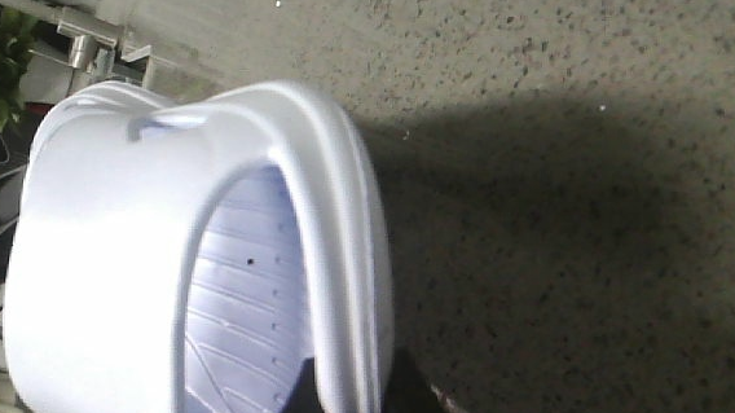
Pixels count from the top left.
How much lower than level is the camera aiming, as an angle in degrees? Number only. 31
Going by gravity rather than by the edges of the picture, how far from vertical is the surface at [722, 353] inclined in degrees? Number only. 90
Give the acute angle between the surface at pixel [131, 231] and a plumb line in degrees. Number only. 70
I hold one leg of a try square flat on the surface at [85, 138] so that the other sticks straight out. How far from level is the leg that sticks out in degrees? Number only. 59
